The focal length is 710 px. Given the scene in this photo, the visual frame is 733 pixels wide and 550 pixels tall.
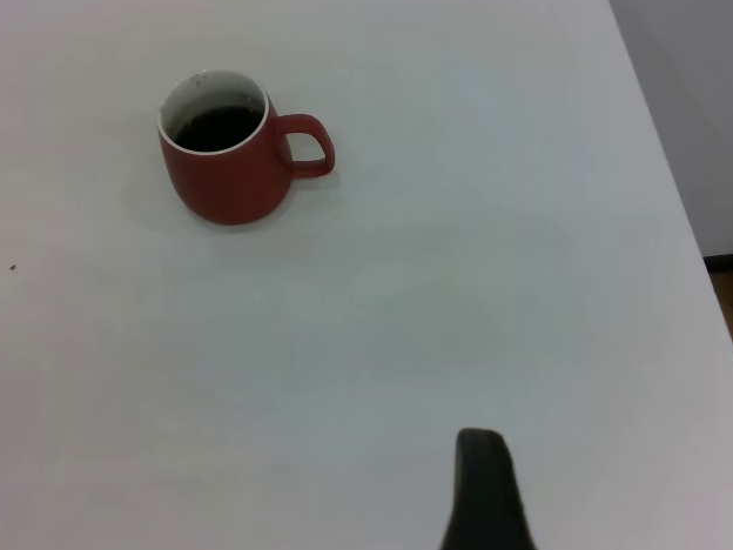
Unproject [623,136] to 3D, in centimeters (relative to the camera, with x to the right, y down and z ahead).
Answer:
(20.9, -11.3, 59.1)

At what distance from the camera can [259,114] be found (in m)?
0.531

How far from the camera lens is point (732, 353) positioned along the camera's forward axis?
499 millimetres

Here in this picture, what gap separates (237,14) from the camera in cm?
66.9

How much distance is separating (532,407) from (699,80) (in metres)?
0.572

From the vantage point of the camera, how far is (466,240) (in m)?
0.546

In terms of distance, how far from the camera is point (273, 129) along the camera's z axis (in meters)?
0.507

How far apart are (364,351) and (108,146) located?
0.282 meters

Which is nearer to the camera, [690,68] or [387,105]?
[387,105]

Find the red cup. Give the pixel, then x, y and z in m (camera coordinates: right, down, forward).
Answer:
(231, 172), at (-0.094, -0.072, 0.500)

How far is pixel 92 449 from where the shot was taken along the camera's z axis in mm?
472

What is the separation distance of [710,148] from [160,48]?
731 millimetres

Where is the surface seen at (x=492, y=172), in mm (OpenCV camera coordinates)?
(101, -83, 577)

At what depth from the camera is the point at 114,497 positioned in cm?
45.7

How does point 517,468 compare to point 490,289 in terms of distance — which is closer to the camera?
point 517,468

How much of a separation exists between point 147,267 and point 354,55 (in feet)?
0.869

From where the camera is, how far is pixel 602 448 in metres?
0.468

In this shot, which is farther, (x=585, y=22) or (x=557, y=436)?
(x=585, y=22)
